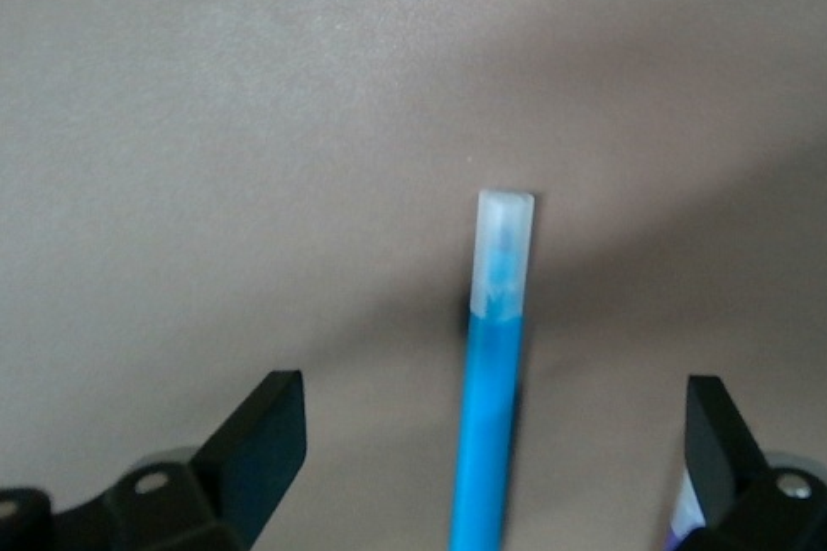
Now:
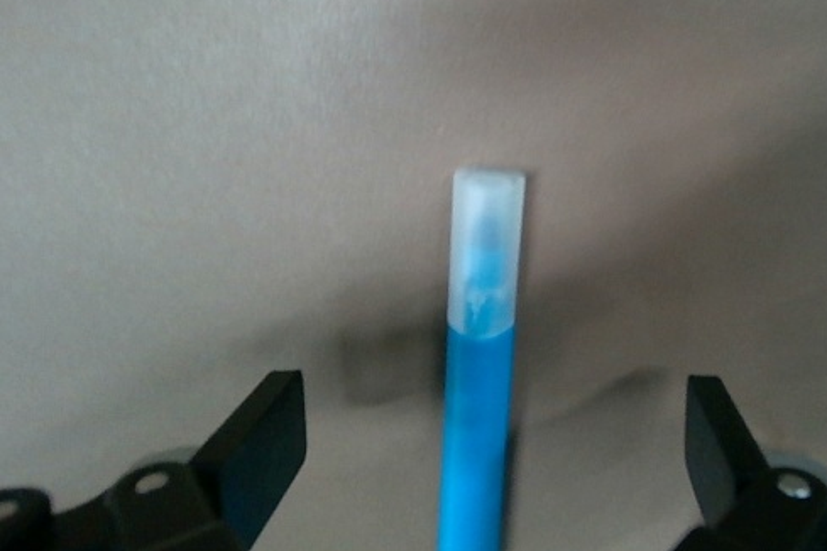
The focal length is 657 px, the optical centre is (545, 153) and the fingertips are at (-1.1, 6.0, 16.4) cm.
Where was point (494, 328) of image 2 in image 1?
[507, 314]
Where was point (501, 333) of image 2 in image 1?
[512, 318]
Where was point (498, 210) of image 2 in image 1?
[513, 222]
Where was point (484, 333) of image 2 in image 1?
[499, 317]
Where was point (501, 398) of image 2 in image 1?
[511, 368]
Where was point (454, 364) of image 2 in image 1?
[474, 341]
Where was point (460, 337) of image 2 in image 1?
[481, 321]
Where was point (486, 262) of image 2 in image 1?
[502, 263]
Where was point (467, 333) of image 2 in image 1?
[486, 318]
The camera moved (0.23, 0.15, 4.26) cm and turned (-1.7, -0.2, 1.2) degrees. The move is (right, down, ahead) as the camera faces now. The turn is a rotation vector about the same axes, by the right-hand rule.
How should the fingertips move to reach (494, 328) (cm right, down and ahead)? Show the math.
In image 1: (507, 314)
Lens distortion: small
With the camera's turn undone = (507, 314) rotated by (1.7, 0.2, -1.2) degrees = (513, 294)
Parallax in y = 294 - 328 = -34 px
Pixels from centre = 294 - 153 = 141 px
Depth = (focal length · move down - pixels from centre · move ahead) / parallax = (657 · 0.15 - 141 · 4.26) / (-34) = (98.55 - 600.66) / (-34) = -502.11 / (-34) = 14.8 cm
Right of the camera = (x - centre x) · depth / focal length = (494 - 545) · 14.8 / 657 = -1.1 cm
Down from the camera = (y - centre y) · depth / focal length = (328 - 153) · 14.8 / 657 = 3.9 cm
Offset = (right, down, depth) - fingertips = (-1.1, 3.9, 14.8) - (-1.1, 6.0, 16.4) = (0.0, -2.1, -1.6) cm
Would closing now pinch that exact spot? no
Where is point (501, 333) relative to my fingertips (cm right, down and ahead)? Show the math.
In image 1: (512, 318)
Lens distortion: small
With the camera's turn undone = (512, 318) rotated by (1.7, 0.2, -1.2) degrees = (518, 298)
Parallax in y = 298 - 333 = -35 px
Pixels from centre = 298 - 153 = 145 px
Depth = (focal length · move down - pixels from centre · move ahead) / parallax = (657 · 0.15 - 145 · 4.26) / (-35) = (98.55 - 617.7) / (-35) = -519.15 / (-35) = 14.8 cm
Right of the camera = (x - centre x) · depth / focal length = (501 - 545) · 14.8 / 657 = -1.0 cm
Down from the camera = (y - centre y) · depth / focal length = (333 - 153) · 14.8 / 657 = 4.1 cm
Offset = (right, down, depth) - fingertips = (-1.0, 4.1, 14.8) - (-1.1, 6.0, 16.4) = (0.1, -1.9, -1.6) cm
Would closing now pinch that exact spot? no
